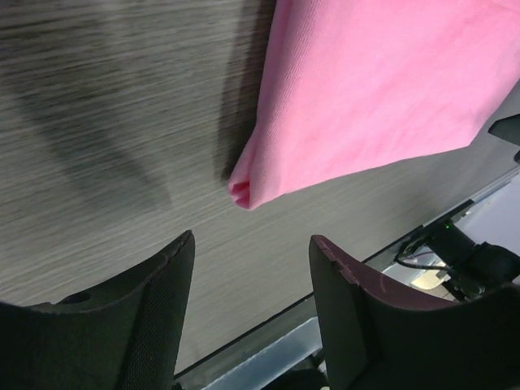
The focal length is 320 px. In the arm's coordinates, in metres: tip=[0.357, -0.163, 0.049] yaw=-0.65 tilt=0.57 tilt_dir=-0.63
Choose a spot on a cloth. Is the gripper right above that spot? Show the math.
Cloth: at (374, 83)
Where the gripper would land: (217, 187)
Gap right in the image ≈ 0.085 m
Gap up in the image ≈ 0.042 m
Image right, in the arm's axes = (cos(yaw), sin(yaw)) = (cos(-0.65), sin(-0.65)) = (0.796, -0.605)
Image up, in the arm's axes = (-sin(yaw), cos(yaw)) = (0.605, 0.796)
Move = gap right × image right + gap up × image up = 0.085 × (0.796, -0.605) + 0.042 × (0.605, 0.796) = (0.093, -0.018) m
New position = tip + move = (0.357, -0.163) + (0.093, -0.018) = (0.450, -0.181) m
Distance to move = √(0.093² + (-0.018)²) = 0.095 m
Lined up (within 0.02 m)? 0.095 ≥ 0.02, so no
